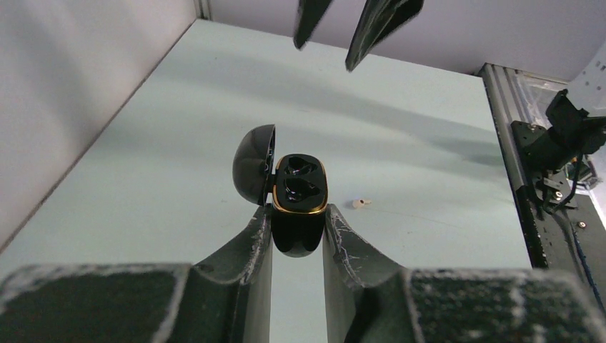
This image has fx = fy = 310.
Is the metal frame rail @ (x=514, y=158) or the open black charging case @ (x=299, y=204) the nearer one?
The open black charging case.

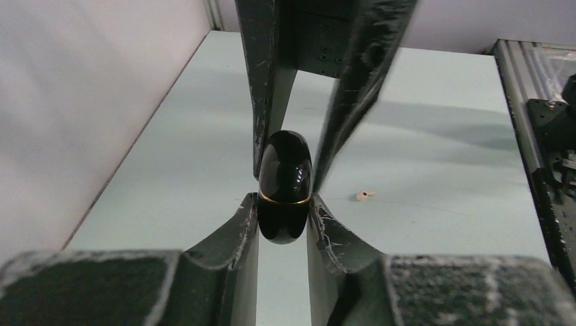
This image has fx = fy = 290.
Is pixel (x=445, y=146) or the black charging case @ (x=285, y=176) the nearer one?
The black charging case @ (x=285, y=176).

